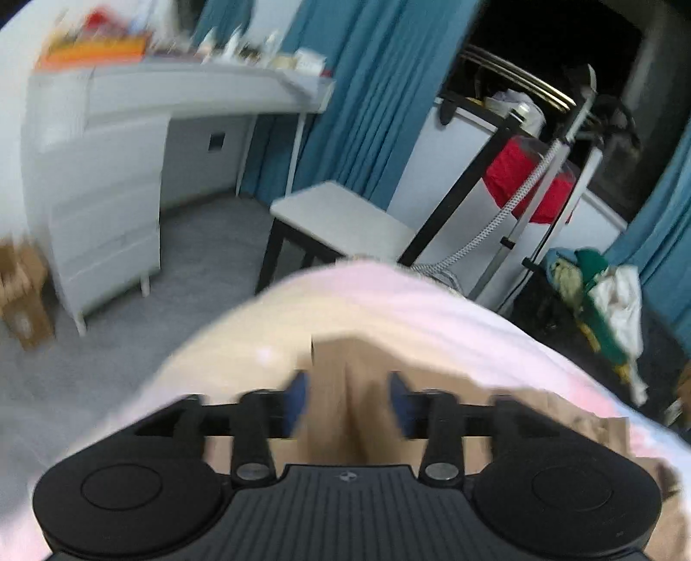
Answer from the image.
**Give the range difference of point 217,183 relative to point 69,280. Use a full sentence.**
The camera's distance to point 217,183 is greater than its distance to point 69,280 by 106.5 centimetres.

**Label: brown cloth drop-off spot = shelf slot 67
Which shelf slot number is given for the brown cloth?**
The brown cloth goes in shelf slot 67.

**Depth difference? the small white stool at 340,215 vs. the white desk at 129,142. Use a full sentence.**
Relative to the white desk at 129,142, the small white stool at 340,215 is further back by 36.9 centimetres.

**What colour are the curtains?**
Blue

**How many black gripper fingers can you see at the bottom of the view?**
There are two black gripper fingers.

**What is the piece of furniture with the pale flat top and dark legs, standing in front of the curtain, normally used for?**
Sitting on

